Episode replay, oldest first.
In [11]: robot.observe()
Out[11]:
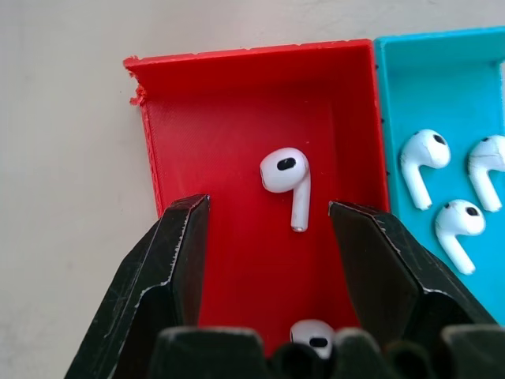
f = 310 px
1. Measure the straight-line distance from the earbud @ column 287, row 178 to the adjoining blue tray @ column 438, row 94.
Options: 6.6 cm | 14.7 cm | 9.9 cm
6.6 cm
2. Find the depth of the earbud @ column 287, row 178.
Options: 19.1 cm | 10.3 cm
10.3 cm
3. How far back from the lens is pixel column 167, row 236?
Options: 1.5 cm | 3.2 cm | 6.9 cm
6.9 cm
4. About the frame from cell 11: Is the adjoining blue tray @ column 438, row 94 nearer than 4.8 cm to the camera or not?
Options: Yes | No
No
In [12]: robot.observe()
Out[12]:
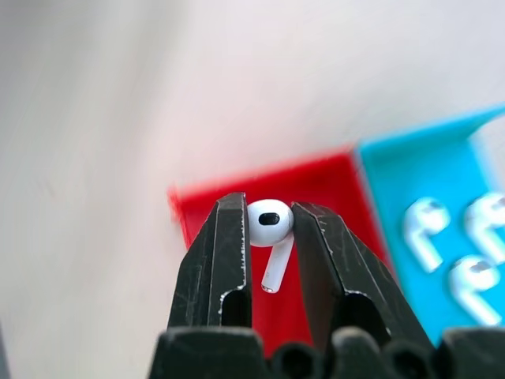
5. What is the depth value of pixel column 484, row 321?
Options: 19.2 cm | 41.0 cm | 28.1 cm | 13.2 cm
13.2 cm
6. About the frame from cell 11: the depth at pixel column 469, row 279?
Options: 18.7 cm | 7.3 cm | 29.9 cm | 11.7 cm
11.7 cm
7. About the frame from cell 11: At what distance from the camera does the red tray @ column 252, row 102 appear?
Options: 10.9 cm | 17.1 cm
10.9 cm
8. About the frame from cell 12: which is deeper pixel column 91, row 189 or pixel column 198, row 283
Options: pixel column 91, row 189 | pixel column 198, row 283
pixel column 91, row 189
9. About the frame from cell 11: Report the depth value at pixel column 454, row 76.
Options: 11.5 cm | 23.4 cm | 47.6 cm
11.5 cm
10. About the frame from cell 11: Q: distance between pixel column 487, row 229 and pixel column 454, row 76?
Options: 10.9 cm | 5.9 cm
5.9 cm
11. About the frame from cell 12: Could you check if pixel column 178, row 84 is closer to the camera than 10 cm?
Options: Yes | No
No
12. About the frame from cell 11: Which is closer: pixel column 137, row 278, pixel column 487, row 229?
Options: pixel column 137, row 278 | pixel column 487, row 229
pixel column 137, row 278
